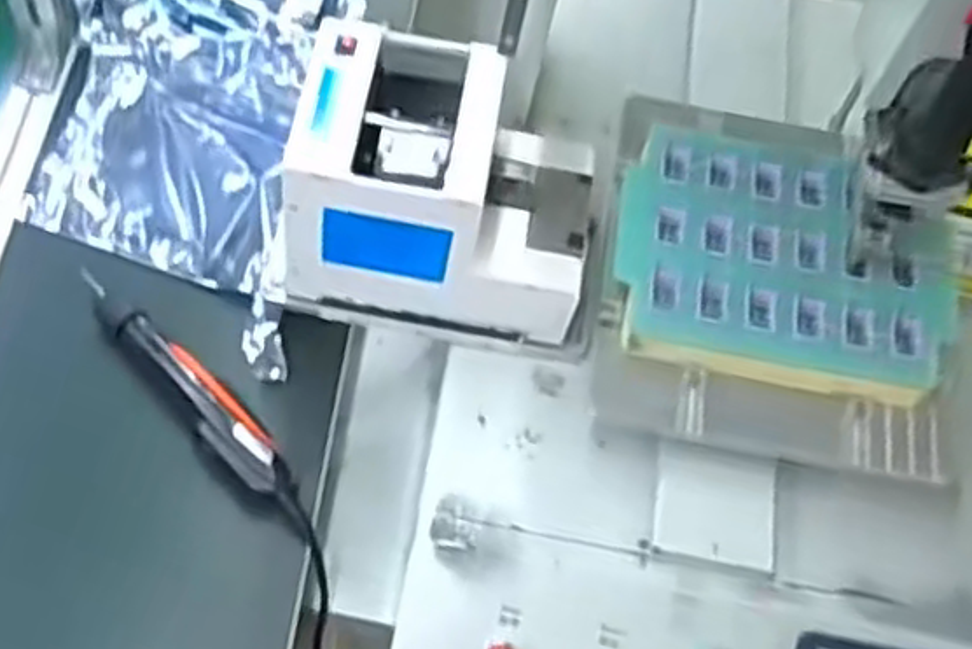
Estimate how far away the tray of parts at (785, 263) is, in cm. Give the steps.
Edges: (614, 233), (958, 295)
Real span ≈ 24.0 cm
Span in the image = √((958 - 614)² + (295 - 233)²) = 350 px
Focal length ≈ 1090 px
Distance from the camera = focal length · real span / span in the image = 1090 · 24.0 / 350 = 74.7 cm
